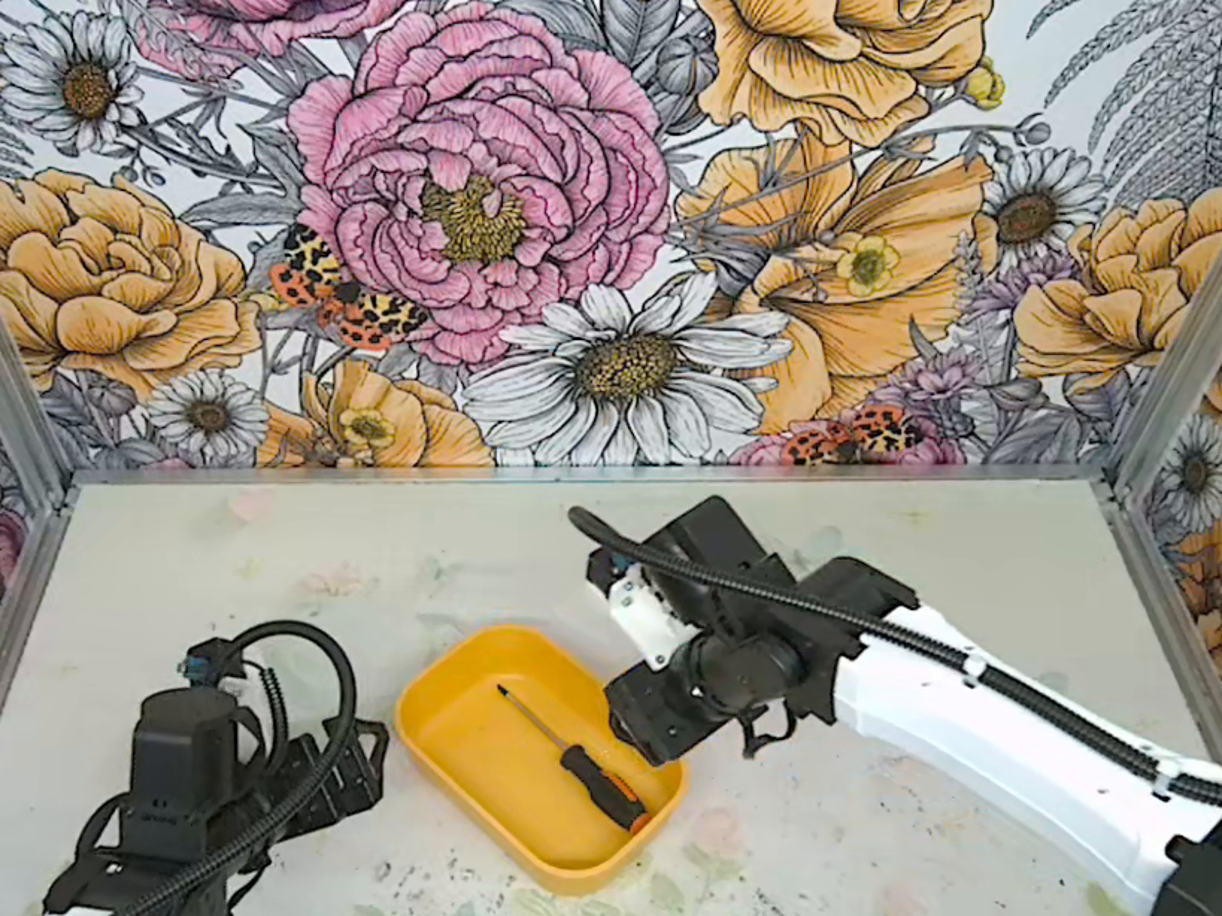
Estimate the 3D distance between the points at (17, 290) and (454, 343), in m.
0.423
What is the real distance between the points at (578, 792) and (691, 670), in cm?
29.5
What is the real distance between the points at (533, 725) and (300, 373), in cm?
44.9
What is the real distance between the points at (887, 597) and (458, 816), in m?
0.475
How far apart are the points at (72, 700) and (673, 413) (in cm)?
66.8
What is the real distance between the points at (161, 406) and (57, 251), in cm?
20.1
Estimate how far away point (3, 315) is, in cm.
111.4
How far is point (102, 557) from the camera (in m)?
1.165
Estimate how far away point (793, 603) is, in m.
0.573
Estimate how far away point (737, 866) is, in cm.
94.9
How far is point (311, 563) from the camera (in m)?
1.163
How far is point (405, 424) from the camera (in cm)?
123.6
